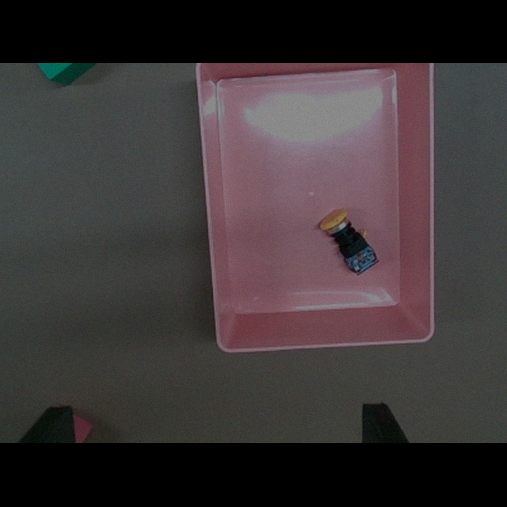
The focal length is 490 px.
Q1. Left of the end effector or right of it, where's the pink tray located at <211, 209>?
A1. Looks like left.

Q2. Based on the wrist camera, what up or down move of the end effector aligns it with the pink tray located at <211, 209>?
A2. I'd say 4.5 cm up.

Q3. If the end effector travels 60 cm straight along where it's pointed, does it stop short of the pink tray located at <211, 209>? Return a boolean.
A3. false

